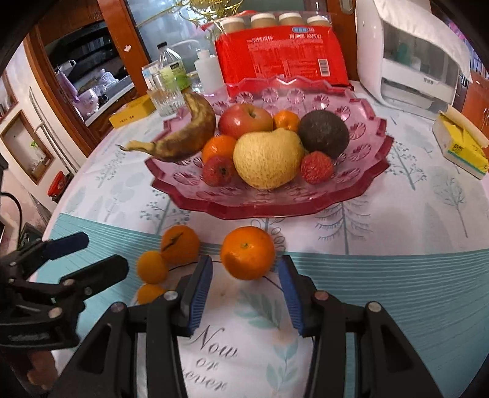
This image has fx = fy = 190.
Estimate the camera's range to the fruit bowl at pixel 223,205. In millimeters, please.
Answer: 124 mm.
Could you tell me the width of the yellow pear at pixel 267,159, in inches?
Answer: 2.7 in.
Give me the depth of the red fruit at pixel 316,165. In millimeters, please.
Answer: 156 mm.
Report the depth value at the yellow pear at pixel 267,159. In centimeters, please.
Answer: 15.8 cm.
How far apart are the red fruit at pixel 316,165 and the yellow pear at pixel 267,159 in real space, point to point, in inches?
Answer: 1.8 in.
